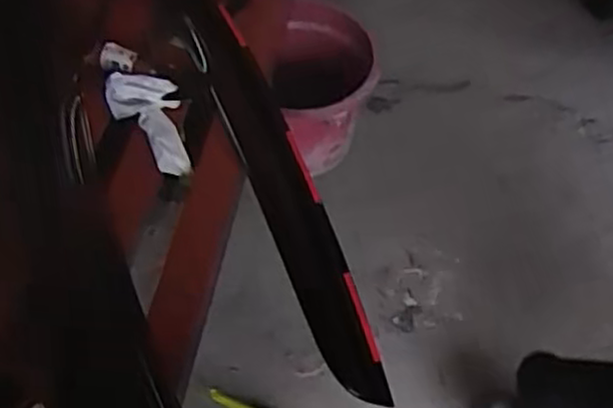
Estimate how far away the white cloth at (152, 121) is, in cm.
92.5
